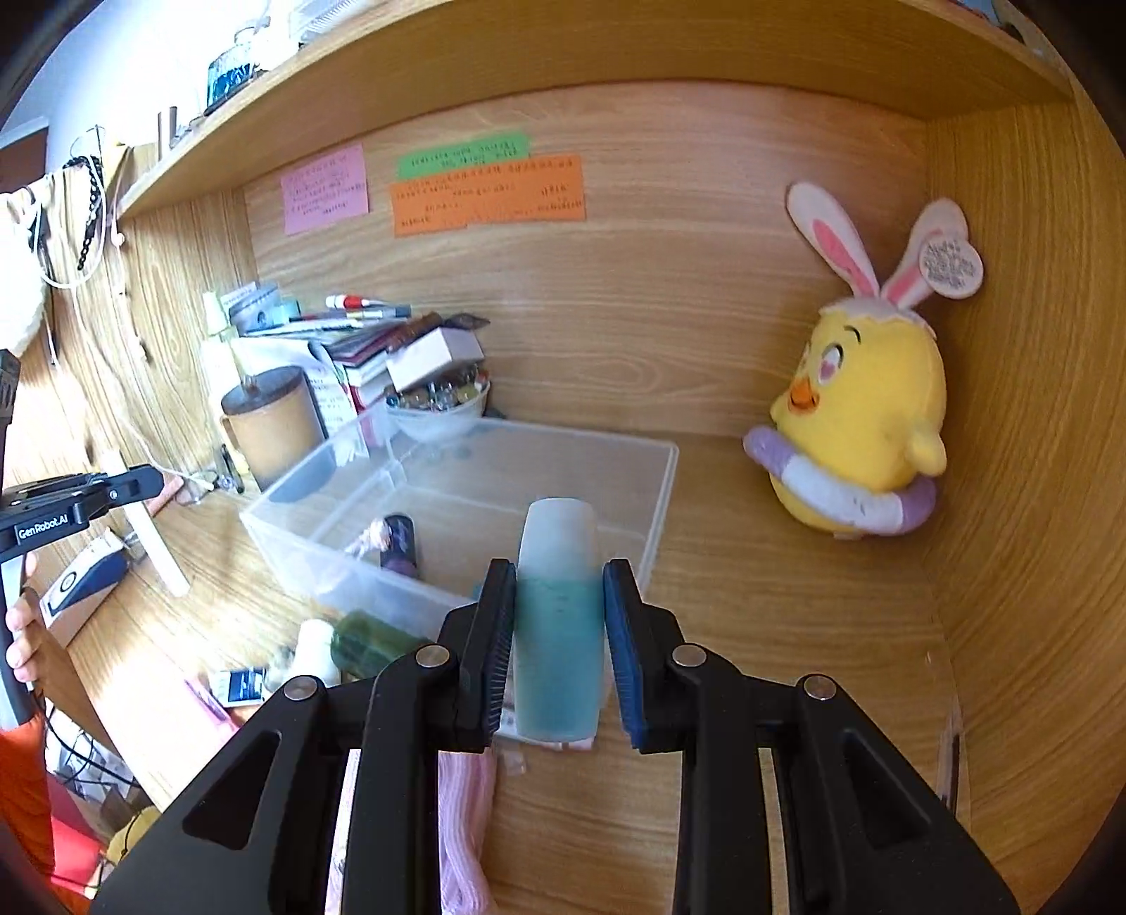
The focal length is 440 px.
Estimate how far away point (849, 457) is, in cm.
22.9
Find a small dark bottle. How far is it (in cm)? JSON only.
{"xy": [398, 539], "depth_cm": 28.1}
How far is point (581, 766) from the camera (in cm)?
17.9
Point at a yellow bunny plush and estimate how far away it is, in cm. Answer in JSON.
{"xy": [856, 423], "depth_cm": 22.5}
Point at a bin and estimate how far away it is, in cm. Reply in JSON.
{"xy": [634, 451], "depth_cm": 29.0}
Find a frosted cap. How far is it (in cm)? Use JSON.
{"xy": [559, 541], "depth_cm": 11.9}
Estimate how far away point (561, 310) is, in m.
0.399
